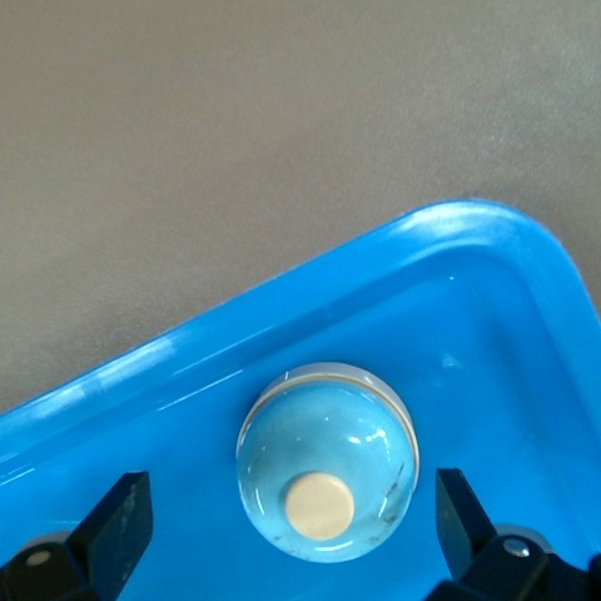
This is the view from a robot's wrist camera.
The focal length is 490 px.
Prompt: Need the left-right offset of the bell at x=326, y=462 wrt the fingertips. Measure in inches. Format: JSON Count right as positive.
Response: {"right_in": 0.4}

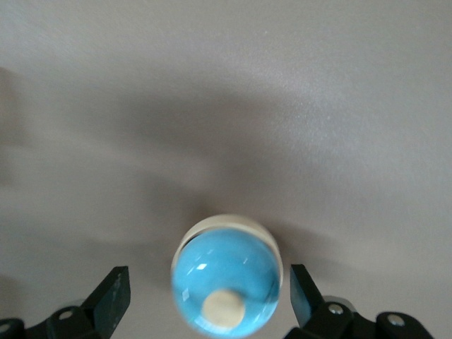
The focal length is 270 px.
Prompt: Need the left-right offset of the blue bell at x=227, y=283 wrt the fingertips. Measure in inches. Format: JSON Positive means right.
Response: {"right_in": 0.4}

